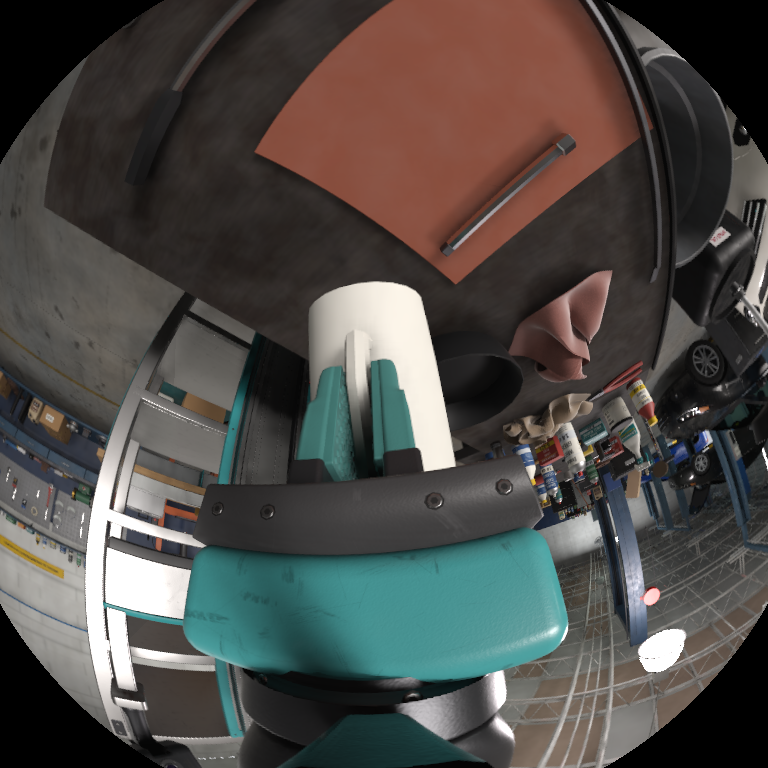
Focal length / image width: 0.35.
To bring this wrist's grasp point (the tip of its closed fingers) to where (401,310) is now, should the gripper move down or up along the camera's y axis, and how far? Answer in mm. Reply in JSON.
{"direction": "up", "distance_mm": 55}

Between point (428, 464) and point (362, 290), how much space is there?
0.399 feet

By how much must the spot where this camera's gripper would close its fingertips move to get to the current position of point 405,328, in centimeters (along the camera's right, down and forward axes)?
(2.4, -4.2, 4.4)

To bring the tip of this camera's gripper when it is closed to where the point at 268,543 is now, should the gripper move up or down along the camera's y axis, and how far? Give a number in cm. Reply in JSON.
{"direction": "down", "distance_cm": 3.5}

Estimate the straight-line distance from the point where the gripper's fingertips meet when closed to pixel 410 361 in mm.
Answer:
51

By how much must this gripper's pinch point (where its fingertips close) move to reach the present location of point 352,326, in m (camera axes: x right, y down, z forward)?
(-0.010, -0.042, 0.038)

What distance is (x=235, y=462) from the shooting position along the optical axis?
0.49m

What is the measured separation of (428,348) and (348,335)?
78 mm

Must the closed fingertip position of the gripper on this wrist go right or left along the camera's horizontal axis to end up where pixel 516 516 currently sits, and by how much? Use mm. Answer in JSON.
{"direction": "right", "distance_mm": 41}

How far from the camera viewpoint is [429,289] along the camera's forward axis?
27.8 cm

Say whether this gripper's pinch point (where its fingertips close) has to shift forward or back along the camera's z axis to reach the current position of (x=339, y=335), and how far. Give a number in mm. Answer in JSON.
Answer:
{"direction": "forward", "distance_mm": 40}

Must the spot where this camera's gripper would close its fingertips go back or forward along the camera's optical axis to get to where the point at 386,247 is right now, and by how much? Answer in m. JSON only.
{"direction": "forward", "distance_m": 0.103}

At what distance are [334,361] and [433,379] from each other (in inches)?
2.69

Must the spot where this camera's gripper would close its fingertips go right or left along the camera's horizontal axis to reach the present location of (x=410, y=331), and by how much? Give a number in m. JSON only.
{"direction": "right", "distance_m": 0.028}

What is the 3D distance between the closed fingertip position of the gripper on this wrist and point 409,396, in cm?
4.2

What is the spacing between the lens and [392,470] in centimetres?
7.3

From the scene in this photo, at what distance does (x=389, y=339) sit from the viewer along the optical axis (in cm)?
16.8

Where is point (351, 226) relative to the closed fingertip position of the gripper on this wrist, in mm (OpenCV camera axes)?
(-20, -148, 82)

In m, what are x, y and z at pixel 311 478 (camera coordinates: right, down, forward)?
(-0.021, 0.028, 0.073)

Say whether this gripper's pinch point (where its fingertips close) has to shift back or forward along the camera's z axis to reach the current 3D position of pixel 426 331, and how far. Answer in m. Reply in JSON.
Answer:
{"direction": "forward", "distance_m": 0.063}
